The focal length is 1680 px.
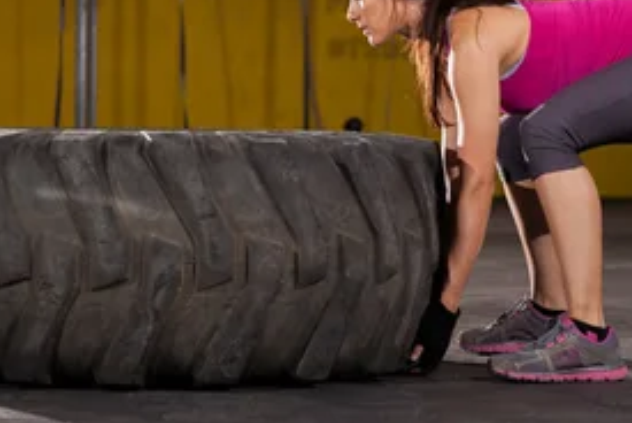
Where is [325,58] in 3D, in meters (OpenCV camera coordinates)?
(0.05, -0.75, 8.24)

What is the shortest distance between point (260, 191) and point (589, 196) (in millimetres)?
482

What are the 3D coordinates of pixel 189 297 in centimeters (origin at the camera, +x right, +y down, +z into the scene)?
(-17, 12, 232)

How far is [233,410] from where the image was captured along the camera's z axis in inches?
85.9

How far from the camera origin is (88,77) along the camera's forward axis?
5.83 meters

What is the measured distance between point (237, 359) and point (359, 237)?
0.24 meters

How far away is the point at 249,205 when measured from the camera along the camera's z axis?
7.62 feet

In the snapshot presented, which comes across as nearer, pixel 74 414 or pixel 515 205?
pixel 74 414

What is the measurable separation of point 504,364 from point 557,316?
25cm

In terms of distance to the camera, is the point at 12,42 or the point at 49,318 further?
the point at 12,42

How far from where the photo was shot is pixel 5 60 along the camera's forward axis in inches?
323

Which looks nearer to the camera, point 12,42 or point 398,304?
point 398,304

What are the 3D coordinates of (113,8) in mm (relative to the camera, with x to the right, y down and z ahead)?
(-989, -994, 8209)

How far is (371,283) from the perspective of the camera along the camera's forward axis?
2356mm

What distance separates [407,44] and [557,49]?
23cm

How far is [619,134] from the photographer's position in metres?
2.52

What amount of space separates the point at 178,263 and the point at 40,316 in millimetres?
208

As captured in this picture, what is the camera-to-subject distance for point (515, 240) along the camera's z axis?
5.54 meters

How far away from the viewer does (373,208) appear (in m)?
2.35

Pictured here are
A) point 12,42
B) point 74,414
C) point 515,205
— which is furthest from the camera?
point 12,42

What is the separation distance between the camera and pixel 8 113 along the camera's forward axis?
27.1 feet

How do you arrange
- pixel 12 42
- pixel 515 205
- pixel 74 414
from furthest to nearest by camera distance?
pixel 12 42
pixel 515 205
pixel 74 414

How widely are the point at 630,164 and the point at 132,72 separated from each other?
2499 mm
